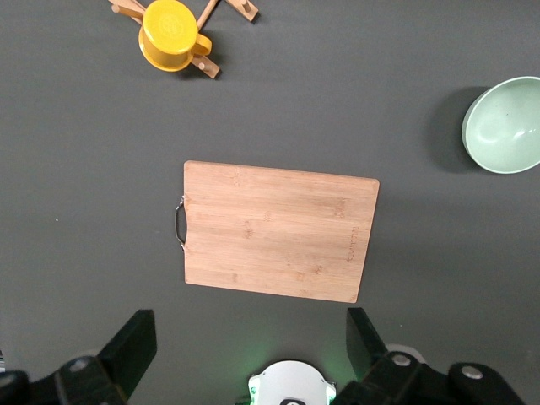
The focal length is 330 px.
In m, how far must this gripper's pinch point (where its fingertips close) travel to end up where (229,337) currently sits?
0.56

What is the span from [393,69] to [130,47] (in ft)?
1.36

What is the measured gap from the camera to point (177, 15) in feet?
1.34

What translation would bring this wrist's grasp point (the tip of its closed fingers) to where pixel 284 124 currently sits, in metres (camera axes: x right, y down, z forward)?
(0.030, -0.196, 0.372)

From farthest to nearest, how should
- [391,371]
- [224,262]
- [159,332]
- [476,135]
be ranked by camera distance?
[159,332]
[224,262]
[476,135]
[391,371]

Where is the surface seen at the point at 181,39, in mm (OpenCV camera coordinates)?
(-116, -213, 415)

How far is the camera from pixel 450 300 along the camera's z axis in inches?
24.01

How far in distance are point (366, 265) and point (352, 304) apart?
86mm

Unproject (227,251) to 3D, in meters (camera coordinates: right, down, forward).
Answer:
(-0.083, 0.085, 0.604)

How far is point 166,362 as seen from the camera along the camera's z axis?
27.92 inches

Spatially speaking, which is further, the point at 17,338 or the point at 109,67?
the point at 17,338

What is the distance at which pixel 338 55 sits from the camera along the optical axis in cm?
49.8

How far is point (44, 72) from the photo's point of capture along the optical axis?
53.9cm

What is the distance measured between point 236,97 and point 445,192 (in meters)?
0.38

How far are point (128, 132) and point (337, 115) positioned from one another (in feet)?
1.17

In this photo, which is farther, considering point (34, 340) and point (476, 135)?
point (34, 340)

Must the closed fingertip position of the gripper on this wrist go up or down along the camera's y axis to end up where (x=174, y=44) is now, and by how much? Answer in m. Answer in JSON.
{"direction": "up", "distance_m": 0.268}

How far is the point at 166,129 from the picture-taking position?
0.55 metres

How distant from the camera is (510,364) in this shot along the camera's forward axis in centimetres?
64.1

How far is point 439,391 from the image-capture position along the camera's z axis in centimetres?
9.8

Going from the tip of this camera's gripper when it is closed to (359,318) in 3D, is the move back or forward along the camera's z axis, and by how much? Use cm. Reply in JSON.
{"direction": "back", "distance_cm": 3.0}

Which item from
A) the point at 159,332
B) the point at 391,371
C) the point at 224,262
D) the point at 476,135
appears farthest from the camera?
the point at 159,332

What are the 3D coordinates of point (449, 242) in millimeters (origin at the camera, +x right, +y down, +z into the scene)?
(313, 65, 575)

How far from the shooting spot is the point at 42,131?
0.57m

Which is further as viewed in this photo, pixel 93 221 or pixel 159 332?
pixel 159 332

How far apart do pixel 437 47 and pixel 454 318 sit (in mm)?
483

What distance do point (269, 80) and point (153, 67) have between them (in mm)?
188
